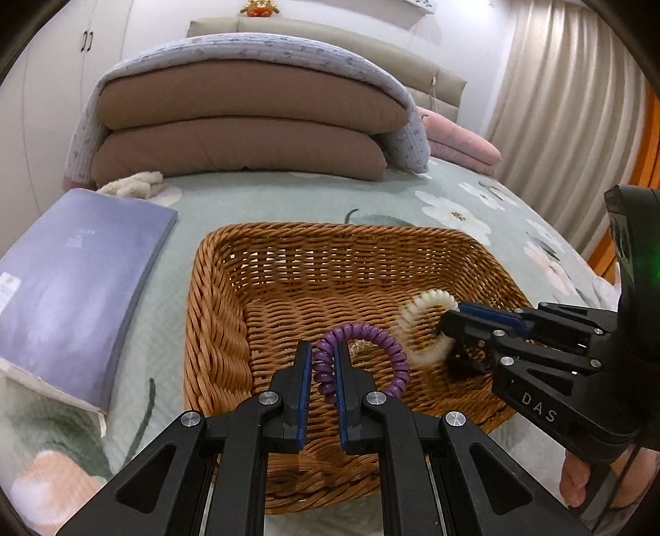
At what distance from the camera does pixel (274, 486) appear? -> Around 3.0 in.
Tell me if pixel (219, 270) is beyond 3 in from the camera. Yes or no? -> Yes.
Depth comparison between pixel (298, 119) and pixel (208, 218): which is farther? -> Pixel (298, 119).
